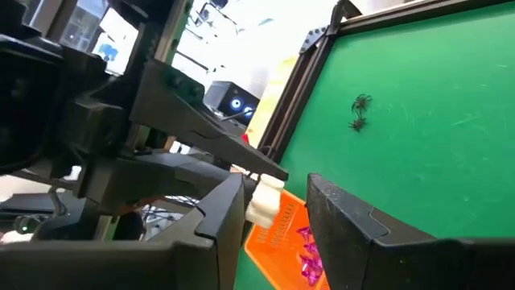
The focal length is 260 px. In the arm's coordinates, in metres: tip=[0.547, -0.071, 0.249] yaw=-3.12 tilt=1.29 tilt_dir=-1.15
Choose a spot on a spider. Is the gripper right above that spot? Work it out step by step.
Spider: pixel (364, 99)
Spot straight below the gripper: (502, 282)
Error right in the image ≈ -0.039 m
Error up in the image ≈ 0.267 m
Image right, in the arm's axes = (cos(yaw), sin(yaw)) = (cos(-3.12), sin(-3.12)) = (-1.000, -0.022)
Image up, in the arm's axes = (-sin(yaw), cos(yaw)) = (0.022, -1.000)
Move = error right × image right + error up × image up = -0.039 × (-1.000, -0.022) + 0.267 × (0.022, -1.000) = (0.045, -0.266) m
Goal = tip + move = (0.547, -0.071) + (0.045, -0.266) = (0.592, -0.337) m
Distance to move = √(0.045² + (-0.266)²) = 0.270 m
Lined up (within 0.02 m)? 0.270 ≥ 0.02, so no
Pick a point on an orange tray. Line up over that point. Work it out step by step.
Orange tray: pixel (274, 245)
Spot straight below the gripper: (502, 282)
Error right in the image ≈ -0.254 m
Error up in the image ≈ 0.102 m
Image right, in the arm's axes = (cos(yaw), sin(yaw)) = (cos(-3.12), sin(-3.12)) = (-1.000, -0.022)
Image up, in the arm's axes = (-sin(yaw), cos(yaw)) = (0.022, -1.000)
Move = error right × image right + error up × image up = -0.254 × (-1.000, -0.022) + 0.102 × (0.022, -1.000) = (0.256, -0.096) m
Goal = tip + move = (0.547, -0.071) + (0.256, -0.096) = (0.803, -0.167) m
Distance to move = √(0.256² + (-0.096)²) = 0.273 m
Already lined up (within 0.02 m)? 0.273 ≥ 0.02, so no
